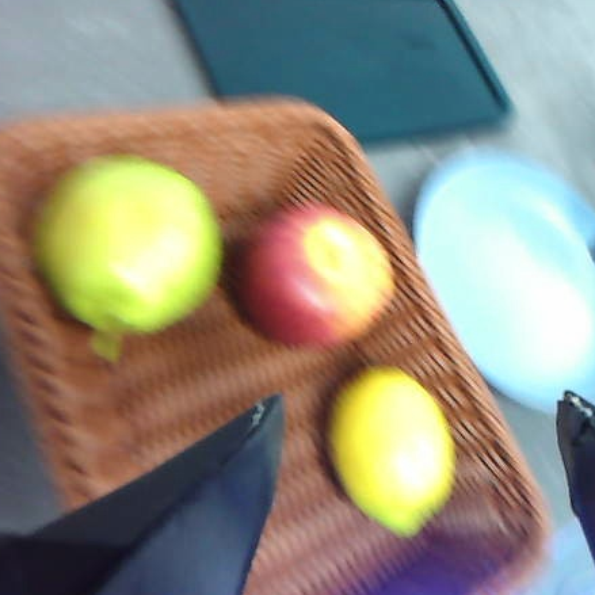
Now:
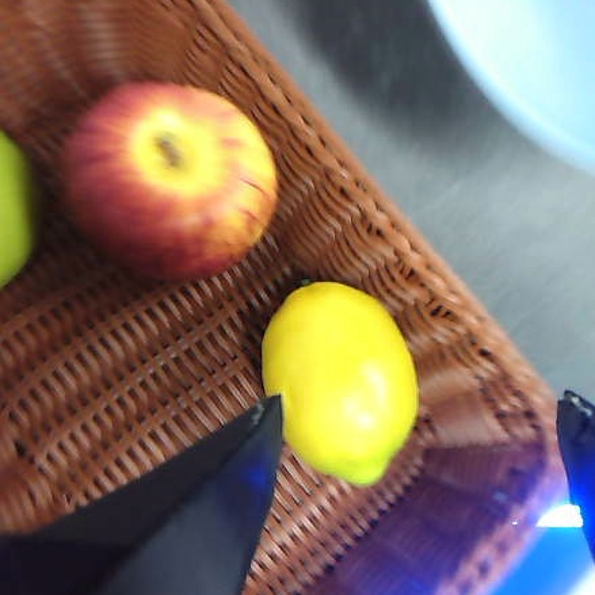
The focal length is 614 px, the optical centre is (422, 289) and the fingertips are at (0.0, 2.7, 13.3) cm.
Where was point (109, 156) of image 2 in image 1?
[289, 240]
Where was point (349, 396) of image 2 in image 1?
[402, 455]
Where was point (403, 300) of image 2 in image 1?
[447, 402]
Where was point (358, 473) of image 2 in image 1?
[400, 522]
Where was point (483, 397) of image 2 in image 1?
[491, 491]
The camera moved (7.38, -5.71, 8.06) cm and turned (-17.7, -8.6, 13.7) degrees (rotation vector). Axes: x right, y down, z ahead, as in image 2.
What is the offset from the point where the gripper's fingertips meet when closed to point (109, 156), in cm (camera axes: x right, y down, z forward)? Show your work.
Same point in image 1: (289, 240)
Lens distortion: small
With the camera's turn undone = (289, 240) rotated by (17.7, 8.6, -13.7) degrees = (346, 67)
Disparity in x = 346 - 109 = 237 px
Pixels from centre = 346 - 422 = -76 px
Depth = (focal length * move right - pixels from centre * move ahead) / disparity = (614 * 7.38 - (-76) * 8.06) / 237 = (4531.32 - (-612.56)) / 237 = 5143.88 / 237 = 21.7 cm
Right of the camera = (x - centre x) * depth / focal length = (109 - 422) * 21.7 / 614 = -11.1 cm
Down from the camera = (y - centre y) * depth / focal length = (156 - 289) * 21.7 / 614 = -4.7 cm
From the fingertips = (right, down, depth) - fingertips = (-11.1, -4.7, 21.7) - (0.0, 2.7, 13.3) = (-11.1, -7.4, 8.4) cm
Between the fingers? no
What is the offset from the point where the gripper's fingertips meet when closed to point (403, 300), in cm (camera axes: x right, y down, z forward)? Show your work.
Same point in image 1: (447, 402)
Lens distortion: small
With the camera's turn undone = (447, 402) rotated by (17.7, 8.6, -13.7) degrees = (544, 192)
Disparity in x = 544 - 403 = 141 px
Pixels from centre = 544 - 422 = 122 px
Depth = (focal length * move right - pixels from centre * move ahead) / disparity = (614 * 7.38 - 122 * 8.06) / 141 = (4531.32 - 983.32) / 141 = 3548 / 141 = 25.2 cm
Right of the camera = (x - centre x) * depth / focal length = (403 - 422) * 25.2 / 614 = -0.8 cm
Down from the camera = (y - centre y) * depth / focal length = (300 - 289) * 25.2 / 614 = 0.5 cm
From the fingertips = (right, down, depth) - fingertips = (-0.8, 0.5, 25.2) - (0.0, 2.7, 13.3) = (-0.8, -2.2, 11.9) cm
Between the fingers? no
